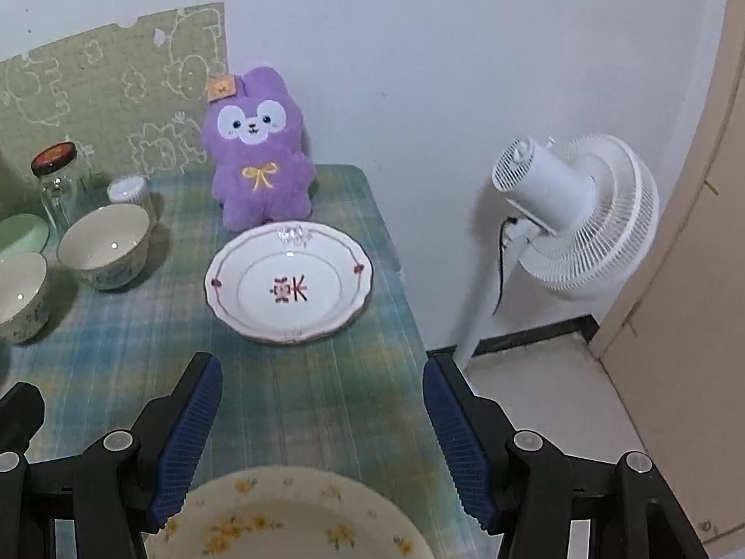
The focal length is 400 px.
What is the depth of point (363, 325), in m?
0.404
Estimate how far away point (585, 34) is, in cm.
52.0
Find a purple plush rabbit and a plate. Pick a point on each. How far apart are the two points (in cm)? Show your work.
Purple plush rabbit: at (253, 129), depth ≈ 48.7 cm
Plate: at (285, 283), depth ≈ 44.4 cm
Gap across the image ≈ 19.6 cm
Depth gap = 48.7 − 44.4 = 4.3 cm
Total distance = √(gap across the image² + depth gap²) = √(19.6² + 4.3²) = 20.1 cm
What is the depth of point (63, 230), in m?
0.489
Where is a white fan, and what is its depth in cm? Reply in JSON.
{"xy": [587, 198], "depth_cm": 50.8}
